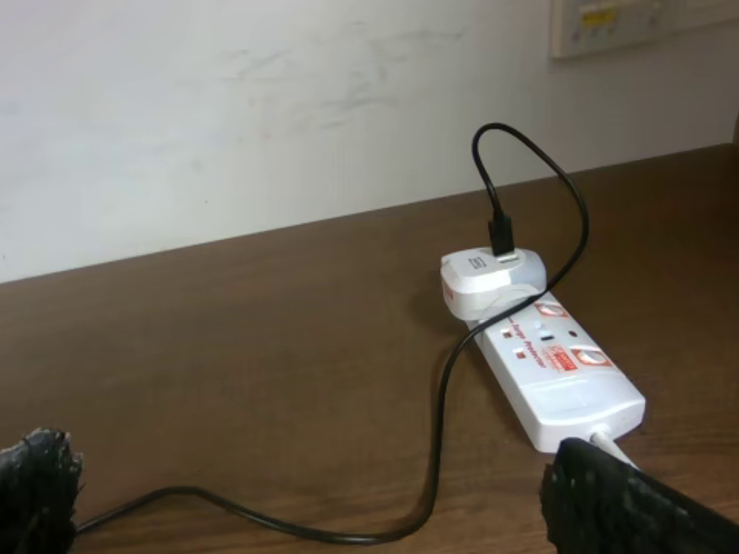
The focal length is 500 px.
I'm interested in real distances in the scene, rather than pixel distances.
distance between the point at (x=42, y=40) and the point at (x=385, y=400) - 49.5 centimetres
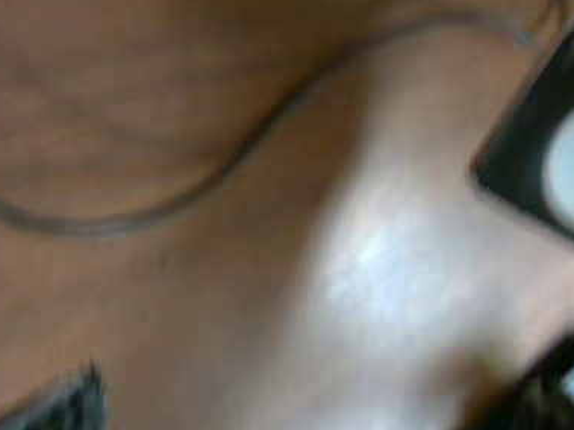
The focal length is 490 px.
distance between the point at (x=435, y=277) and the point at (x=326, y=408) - 11.9 centimetres
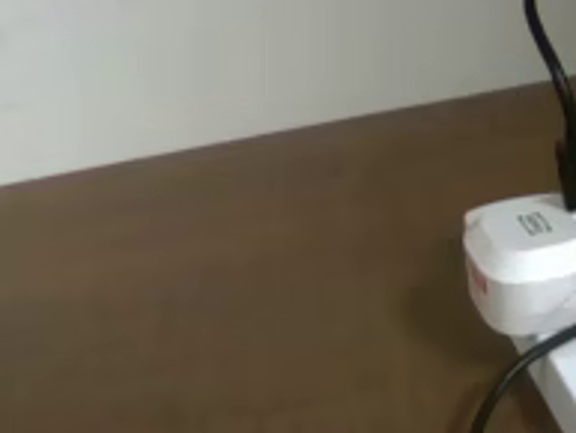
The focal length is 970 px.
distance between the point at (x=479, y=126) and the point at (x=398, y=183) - 8.0 centimetres
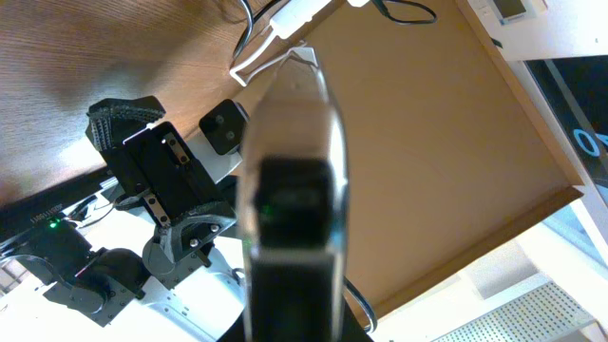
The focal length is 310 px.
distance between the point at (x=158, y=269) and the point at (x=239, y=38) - 29.4 centimetres
